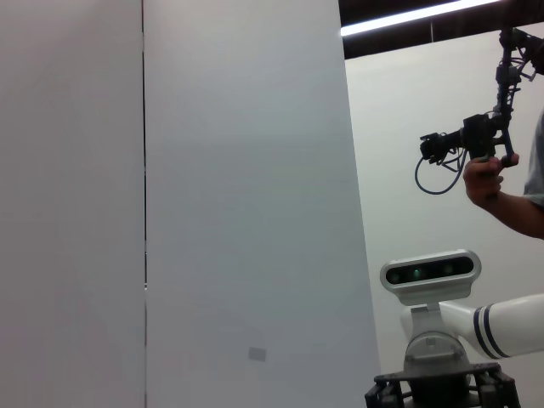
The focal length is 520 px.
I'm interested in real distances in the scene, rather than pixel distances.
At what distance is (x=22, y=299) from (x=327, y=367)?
1.548 ft

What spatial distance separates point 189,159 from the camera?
946 mm

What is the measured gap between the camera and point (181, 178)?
3.078ft

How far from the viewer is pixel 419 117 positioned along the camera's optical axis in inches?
69.56

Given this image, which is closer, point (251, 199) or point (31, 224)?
point (31, 224)

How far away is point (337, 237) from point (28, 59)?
54.0cm

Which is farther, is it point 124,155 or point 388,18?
point 388,18

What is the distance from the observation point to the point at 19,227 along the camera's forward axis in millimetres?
643

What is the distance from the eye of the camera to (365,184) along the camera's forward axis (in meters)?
1.737

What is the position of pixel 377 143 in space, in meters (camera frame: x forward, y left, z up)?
(1.767, -0.379, 0.216)

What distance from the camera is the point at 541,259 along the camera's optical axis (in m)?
1.587

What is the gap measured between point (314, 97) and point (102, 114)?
37.5 cm

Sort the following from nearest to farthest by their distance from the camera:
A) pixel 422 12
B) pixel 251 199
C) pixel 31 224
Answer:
pixel 31 224, pixel 251 199, pixel 422 12

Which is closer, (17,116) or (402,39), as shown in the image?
(17,116)

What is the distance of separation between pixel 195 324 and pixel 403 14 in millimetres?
2741

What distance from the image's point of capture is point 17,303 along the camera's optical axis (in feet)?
2.046

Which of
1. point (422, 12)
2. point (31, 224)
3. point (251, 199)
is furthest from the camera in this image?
point (422, 12)

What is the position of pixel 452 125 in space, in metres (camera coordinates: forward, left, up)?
(1.740, -0.621, 0.271)

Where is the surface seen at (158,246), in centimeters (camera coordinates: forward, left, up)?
(90.8, 18.9, -7.1)

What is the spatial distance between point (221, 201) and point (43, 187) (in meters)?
0.315

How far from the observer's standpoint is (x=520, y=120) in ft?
5.210

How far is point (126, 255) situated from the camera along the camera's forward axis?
84.8 centimetres

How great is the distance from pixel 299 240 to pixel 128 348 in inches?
12.95
